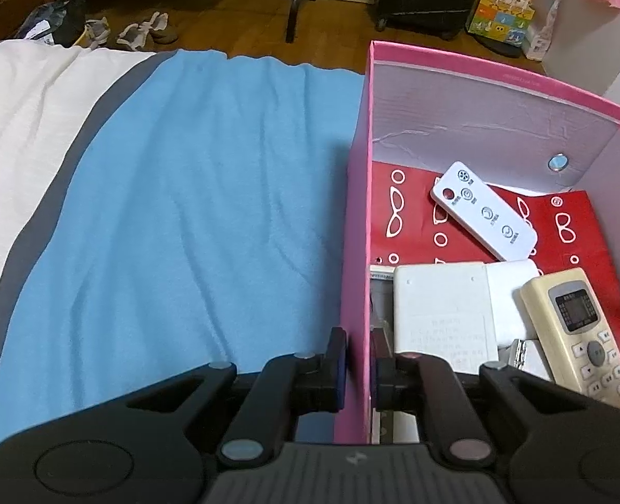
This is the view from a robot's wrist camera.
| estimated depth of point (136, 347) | 20.9 cm |
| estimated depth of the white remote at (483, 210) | 24.9 cm |
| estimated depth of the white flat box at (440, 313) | 18.8 cm |
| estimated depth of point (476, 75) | 21.5 cm |
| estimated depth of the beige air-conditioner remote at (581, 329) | 17.6 cm |
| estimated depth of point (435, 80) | 22.2 cm |
